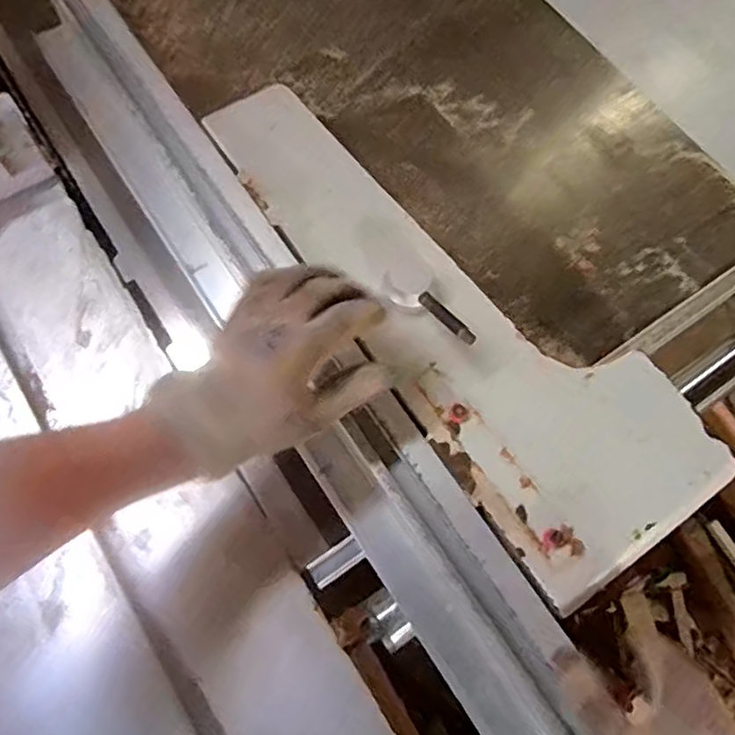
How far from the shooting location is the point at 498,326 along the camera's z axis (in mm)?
548

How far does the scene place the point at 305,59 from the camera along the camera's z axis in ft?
2.368

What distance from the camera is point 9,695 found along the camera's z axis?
48.2 cm

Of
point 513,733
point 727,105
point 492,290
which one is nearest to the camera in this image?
point 513,733

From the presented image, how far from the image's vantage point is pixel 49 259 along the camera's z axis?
2.036 ft

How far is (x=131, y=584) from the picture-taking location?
0.510m

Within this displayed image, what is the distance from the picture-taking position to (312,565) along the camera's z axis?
20.36 inches

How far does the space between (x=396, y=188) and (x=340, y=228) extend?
10.2 centimetres

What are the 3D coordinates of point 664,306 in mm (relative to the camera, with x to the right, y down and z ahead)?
(298, -61, 603)

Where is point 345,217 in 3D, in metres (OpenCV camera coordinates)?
(-0.021, -0.145, 0.595)

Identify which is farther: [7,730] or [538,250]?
[538,250]

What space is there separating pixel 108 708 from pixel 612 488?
0.423 meters

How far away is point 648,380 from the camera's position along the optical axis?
0.514 meters

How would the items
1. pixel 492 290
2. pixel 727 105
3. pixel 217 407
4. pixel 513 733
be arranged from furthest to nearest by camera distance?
pixel 727 105
pixel 492 290
pixel 513 733
pixel 217 407

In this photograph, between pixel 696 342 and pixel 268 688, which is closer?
pixel 268 688

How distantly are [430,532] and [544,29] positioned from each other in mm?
630

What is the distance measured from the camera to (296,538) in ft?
1.683

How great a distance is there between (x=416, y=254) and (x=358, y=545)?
0.270 metres

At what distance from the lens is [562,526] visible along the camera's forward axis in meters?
0.479

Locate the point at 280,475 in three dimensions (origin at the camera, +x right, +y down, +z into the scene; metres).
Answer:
(-0.074, 0.092, 0.533)

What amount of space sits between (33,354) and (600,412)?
510 millimetres

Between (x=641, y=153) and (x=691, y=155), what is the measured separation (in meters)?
0.058

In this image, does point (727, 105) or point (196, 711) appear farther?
point (727, 105)
